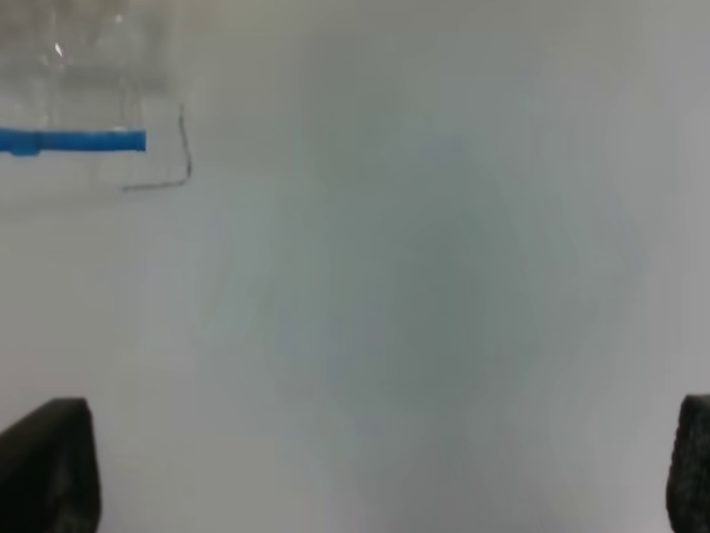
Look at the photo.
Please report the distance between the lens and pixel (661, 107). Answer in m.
about 0.341 meters

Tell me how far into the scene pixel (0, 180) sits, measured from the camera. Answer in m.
about 0.380 meters

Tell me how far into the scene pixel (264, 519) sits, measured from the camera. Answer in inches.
about 14.1 inches

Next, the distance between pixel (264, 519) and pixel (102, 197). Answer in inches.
about 6.7 inches

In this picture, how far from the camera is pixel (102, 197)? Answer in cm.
about 37.3 centimeters

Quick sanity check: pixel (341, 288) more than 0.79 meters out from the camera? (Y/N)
N

